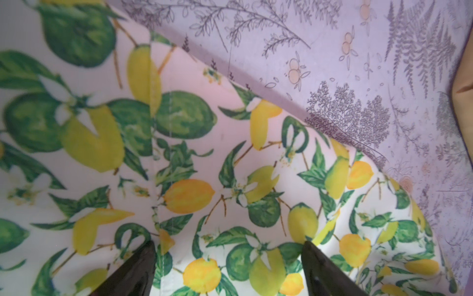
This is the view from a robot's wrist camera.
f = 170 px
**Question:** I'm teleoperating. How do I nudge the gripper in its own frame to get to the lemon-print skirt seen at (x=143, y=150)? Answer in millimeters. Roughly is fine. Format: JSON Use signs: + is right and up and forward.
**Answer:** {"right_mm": -42, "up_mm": 53, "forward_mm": 10}

